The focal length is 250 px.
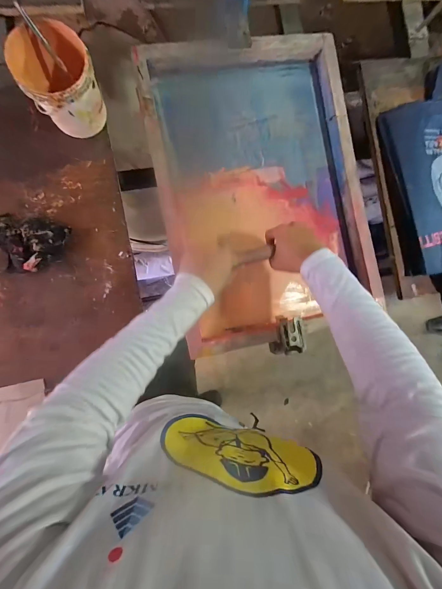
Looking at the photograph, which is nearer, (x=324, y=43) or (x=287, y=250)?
(x=287, y=250)

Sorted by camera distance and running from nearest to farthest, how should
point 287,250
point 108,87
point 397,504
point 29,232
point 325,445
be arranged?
point 397,504
point 287,250
point 29,232
point 108,87
point 325,445

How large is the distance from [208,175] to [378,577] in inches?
24.30

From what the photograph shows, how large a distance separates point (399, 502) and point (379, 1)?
1.036m

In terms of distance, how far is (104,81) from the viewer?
117.4 centimetres

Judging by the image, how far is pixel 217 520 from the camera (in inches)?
7.93

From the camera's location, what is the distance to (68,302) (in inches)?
20.43

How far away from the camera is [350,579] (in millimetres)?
175

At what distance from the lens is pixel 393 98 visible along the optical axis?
2.170 feet

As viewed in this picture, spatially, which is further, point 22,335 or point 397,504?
point 22,335

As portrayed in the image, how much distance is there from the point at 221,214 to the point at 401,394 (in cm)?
45.5

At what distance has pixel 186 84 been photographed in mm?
574

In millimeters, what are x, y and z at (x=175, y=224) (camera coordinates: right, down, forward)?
(-96, -147, 528)

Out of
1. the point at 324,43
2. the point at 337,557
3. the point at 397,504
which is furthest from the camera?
the point at 324,43

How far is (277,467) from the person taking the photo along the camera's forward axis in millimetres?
299

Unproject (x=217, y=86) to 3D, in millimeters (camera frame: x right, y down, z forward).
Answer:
(-8, -478, 578)

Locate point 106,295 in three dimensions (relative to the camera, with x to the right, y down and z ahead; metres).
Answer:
(-0.242, 0.002, 0.531)

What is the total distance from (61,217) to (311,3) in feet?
2.846

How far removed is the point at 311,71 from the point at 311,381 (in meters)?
1.482

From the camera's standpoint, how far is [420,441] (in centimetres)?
27.3

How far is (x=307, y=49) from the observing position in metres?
0.588

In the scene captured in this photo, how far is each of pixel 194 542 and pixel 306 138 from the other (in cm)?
73.1

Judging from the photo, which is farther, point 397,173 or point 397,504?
point 397,173
